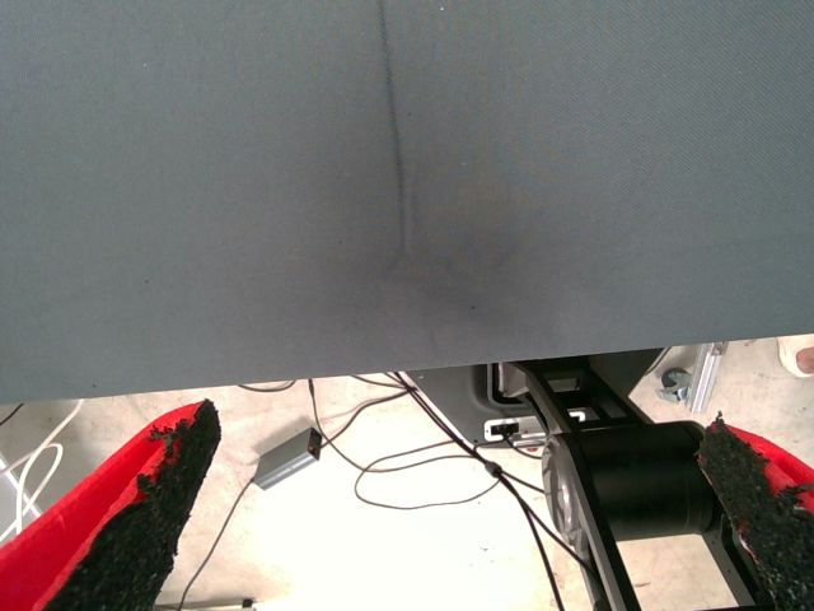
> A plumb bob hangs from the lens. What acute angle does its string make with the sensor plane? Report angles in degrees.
59
